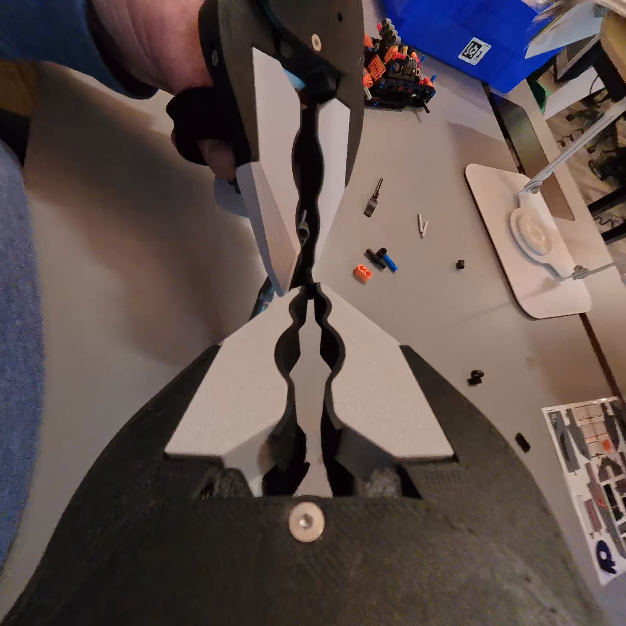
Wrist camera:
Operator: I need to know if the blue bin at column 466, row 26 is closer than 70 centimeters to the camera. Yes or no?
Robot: yes
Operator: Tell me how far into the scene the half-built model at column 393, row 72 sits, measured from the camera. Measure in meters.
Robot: Looks like 0.357 meters.
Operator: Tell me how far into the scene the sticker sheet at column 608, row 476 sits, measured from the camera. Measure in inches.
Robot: Estimated at 12.4 inches.
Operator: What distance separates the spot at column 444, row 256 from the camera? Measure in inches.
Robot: That's 13.0 inches.
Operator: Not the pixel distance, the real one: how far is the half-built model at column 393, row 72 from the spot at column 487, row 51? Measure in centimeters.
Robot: I get 25.9 centimeters.
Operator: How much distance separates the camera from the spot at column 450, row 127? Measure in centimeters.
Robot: It's about 43.3 centimeters away.
